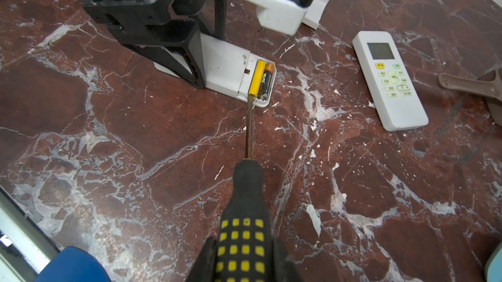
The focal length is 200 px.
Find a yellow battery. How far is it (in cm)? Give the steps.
Location: (261, 65)
Endpoints: (252, 95), (262, 60)
Span in the image = sqrt((262 - 252)^2 + (95 - 60)^2) = 36 px
Real span: about 4.1 cm
Depth = focal length * real span / span in the image = 200 * 4.1 / 36 = 22.8 cm
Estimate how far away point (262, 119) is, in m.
0.216
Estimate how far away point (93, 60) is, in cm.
20.1
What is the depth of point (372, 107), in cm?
24.8
